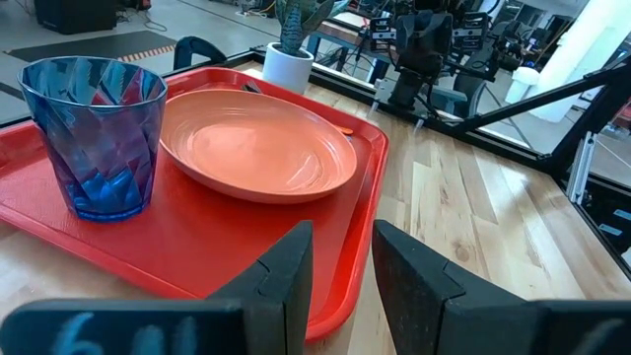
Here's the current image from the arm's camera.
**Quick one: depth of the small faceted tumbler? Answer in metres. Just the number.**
0.260

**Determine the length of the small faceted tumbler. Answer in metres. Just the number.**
0.124

